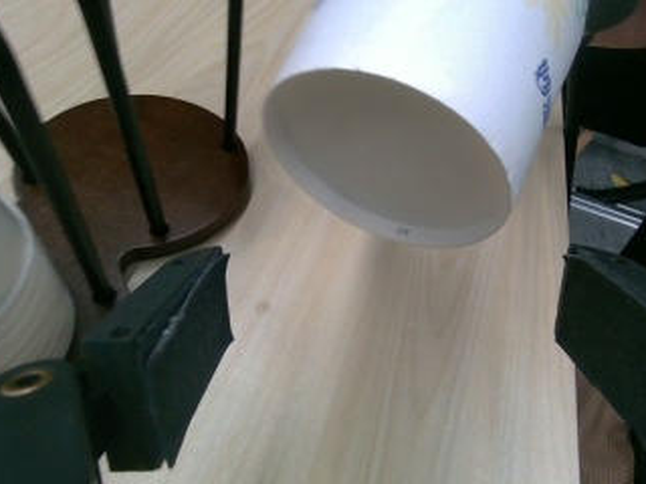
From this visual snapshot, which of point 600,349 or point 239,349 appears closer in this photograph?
point 600,349

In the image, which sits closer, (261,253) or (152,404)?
(152,404)

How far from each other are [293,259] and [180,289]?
5.36 inches

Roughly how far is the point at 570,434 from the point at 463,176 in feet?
0.529

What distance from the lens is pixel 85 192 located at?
20.8 centimetres

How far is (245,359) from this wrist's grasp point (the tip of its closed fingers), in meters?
0.096

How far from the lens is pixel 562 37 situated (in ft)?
0.260

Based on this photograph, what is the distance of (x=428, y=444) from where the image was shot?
0.565ft

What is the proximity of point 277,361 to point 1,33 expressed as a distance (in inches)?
5.44

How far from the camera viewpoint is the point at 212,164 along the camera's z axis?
23.1 centimetres

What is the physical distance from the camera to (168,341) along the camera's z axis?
0.236 feet

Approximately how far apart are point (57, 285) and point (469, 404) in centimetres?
16.6

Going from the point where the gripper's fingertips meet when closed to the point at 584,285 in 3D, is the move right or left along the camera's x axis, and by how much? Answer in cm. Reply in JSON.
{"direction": "right", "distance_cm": 3.5}

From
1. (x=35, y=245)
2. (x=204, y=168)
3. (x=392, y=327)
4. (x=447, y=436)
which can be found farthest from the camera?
(x=204, y=168)

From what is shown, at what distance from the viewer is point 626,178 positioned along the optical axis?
1373mm

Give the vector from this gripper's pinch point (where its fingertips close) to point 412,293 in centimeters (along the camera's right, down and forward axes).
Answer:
(2.7, 1.8, 10.2)

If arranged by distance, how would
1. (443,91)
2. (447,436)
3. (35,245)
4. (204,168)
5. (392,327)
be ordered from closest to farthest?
(443,91)
(35,245)
(447,436)
(392,327)
(204,168)

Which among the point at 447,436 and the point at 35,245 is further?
the point at 447,436

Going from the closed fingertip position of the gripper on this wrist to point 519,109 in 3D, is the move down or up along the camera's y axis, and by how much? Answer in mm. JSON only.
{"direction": "up", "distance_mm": 30}

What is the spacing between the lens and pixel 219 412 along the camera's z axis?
0.557 feet

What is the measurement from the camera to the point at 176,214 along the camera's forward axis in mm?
209

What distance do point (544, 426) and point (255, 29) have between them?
12.66 inches

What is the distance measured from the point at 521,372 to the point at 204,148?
194 mm

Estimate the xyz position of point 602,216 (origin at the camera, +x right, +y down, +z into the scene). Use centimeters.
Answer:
(83.3, -7.5, 124.7)

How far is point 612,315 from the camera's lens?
7.6cm

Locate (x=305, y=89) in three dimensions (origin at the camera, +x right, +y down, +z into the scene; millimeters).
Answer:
(-3, -27, 78)

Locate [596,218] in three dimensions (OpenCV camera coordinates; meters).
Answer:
(0.810, -0.069, 1.240)
